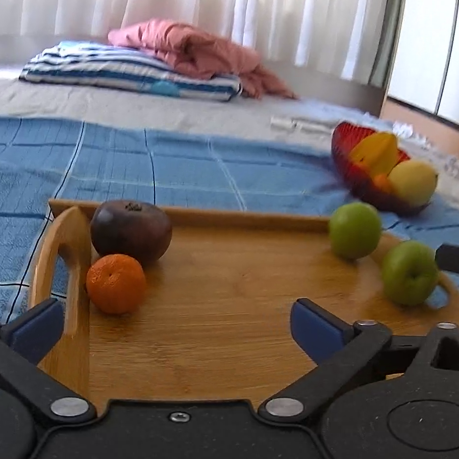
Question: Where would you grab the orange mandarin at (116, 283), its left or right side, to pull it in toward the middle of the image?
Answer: right

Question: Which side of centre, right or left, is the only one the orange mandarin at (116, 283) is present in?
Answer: left

